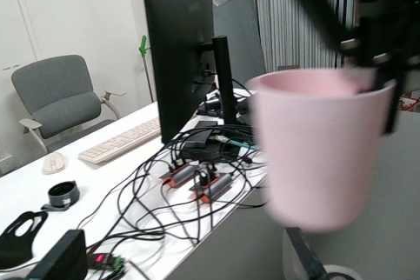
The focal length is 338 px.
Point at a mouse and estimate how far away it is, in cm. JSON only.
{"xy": [54, 164], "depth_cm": 104.3}
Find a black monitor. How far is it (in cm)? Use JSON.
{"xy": [179, 56], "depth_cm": 80.0}
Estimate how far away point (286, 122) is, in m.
0.22
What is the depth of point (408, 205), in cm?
69.7
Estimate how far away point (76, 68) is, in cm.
211.2
